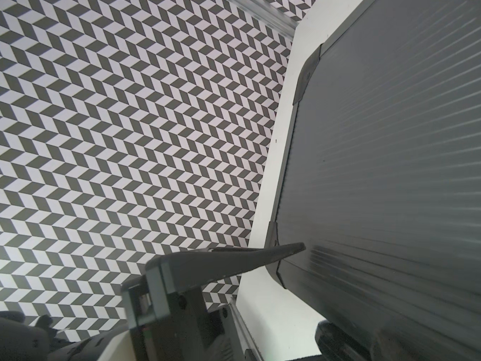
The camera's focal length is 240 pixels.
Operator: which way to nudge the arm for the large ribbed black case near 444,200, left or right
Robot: Right for the large ribbed black case near 444,200.
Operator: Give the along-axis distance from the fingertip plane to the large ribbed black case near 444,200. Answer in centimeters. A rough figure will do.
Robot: 3 centimetres from the fingertips.
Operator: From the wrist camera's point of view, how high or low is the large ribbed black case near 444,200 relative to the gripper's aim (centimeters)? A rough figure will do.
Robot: That's 4 centimetres up, gripper frame.
